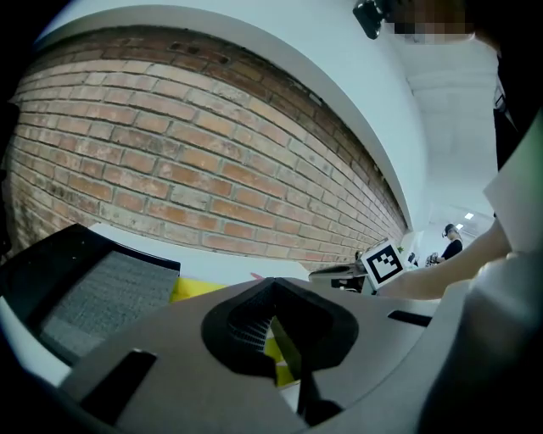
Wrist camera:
Operator: How far is the spot at pixel 350,180 beyond the spot at pixel 345,120 as seen from the camera?
Robot: 176 mm
Operator: The spot at pixel 202,125 — depth?
Robot: 293 mm
Operator: depth of the spot at pixel 167,235
Robot: 330 mm
Operator: Is the spot at pixel 357,153 at less than 300 mm from the camera? Return a boolean.
Robot: False
Operator: Tell me how far into the scene the spot at pixel 267,148 sits, measured from the camera.
Robot: 392 mm
Operator: camera to the spot at pixel 200,255 distance pls
Robot: 360 mm
